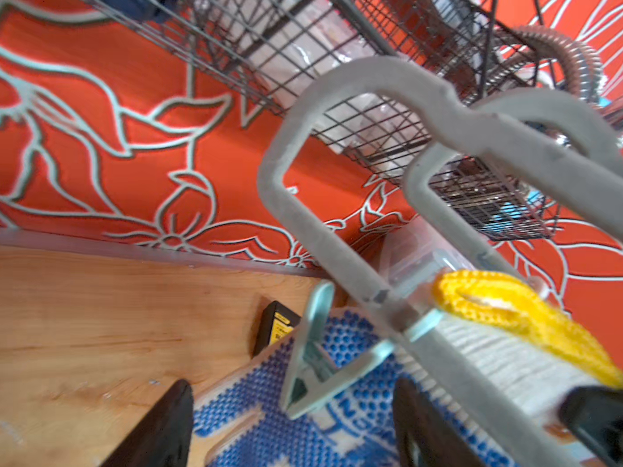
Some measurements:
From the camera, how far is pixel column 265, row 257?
It's 51.1 cm away.
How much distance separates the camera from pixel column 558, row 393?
About 11.0 cm from the camera.
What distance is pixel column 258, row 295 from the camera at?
It's roughly 44.3 cm from the lens.
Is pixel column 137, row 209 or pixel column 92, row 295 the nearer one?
I'd say pixel column 92, row 295.
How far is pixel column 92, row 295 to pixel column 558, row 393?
Roughly 34.9 cm.
